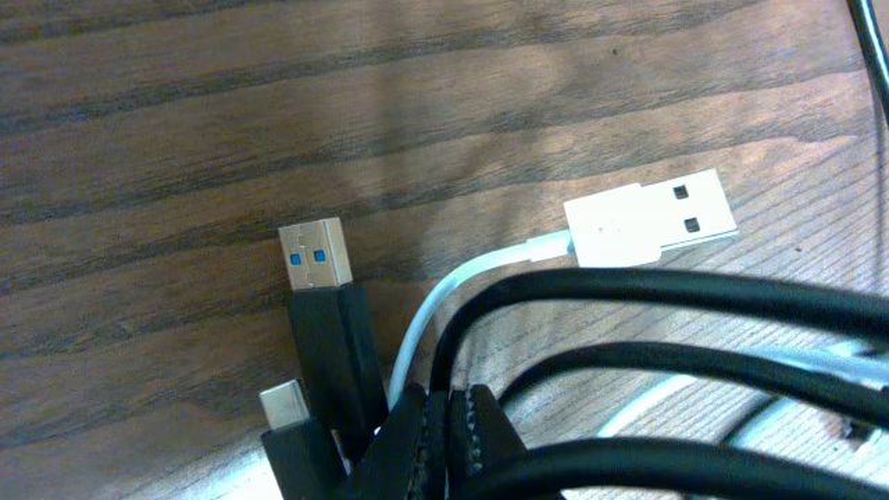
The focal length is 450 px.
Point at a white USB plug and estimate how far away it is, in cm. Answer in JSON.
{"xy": [634, 221], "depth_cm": 9.4}
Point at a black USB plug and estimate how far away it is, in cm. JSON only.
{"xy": [328, 313], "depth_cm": 8.3}
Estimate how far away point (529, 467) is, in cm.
6.1
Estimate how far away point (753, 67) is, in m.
0.13
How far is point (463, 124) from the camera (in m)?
0.10
